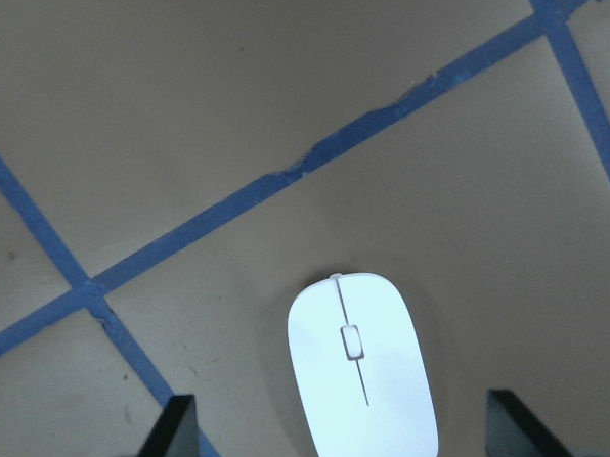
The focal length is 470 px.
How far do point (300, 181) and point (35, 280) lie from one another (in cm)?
13.4

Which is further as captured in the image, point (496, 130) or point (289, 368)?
point (289, 368)

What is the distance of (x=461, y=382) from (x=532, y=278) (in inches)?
2.50

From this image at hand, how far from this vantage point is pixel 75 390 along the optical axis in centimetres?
23.8

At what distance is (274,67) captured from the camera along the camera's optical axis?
8.02 inches

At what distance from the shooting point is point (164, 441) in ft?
0.386

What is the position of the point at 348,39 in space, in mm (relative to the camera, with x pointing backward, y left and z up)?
(-201, -19, 81)

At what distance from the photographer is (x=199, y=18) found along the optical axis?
0.652 ft

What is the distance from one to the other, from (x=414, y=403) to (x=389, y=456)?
1.28 inches

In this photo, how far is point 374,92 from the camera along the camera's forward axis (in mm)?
206

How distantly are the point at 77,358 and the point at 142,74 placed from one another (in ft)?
0.462

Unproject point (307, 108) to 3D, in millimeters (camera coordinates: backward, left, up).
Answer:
(-208, -1, 53)

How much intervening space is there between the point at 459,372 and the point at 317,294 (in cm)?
8.7

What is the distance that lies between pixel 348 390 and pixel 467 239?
0.089m

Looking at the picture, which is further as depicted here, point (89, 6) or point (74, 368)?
point (74, 368)

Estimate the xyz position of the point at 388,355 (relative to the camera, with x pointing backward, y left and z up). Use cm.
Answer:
(-21.1, -3.7, -5.7)

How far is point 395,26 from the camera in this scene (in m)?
0.201

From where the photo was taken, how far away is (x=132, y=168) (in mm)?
213

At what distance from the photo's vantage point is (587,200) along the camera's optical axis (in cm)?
21.9

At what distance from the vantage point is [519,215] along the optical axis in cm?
22.0

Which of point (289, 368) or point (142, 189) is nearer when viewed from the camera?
point (142, 189)
